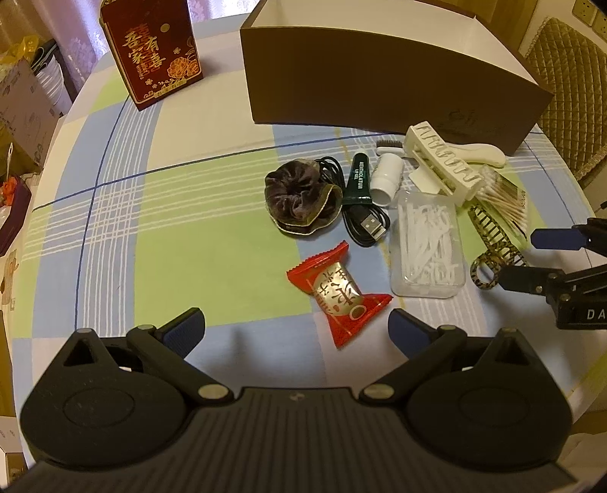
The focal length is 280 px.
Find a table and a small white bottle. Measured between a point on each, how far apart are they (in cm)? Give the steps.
Table: pixel (114, 235), depth ≈ 24.0 cm
Small white bottle: pixel (387, 176), depth ≈ 23.6 cm
Gap in the image plane ≈ 26.7 cm
Depth gap = 24.0 - 23.6 = 0.4 cm
Distance = √(gap in the image plane² + depth gap²) = √(26.7² + 0.4²) = 26.7 cm
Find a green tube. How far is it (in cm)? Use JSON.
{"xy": [359, 176], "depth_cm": 23.7}
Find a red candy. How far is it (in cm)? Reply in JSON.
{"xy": [340, 290], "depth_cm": 18.6}
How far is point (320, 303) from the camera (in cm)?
19.1
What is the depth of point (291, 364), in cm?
19.2
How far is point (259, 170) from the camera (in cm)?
27.1
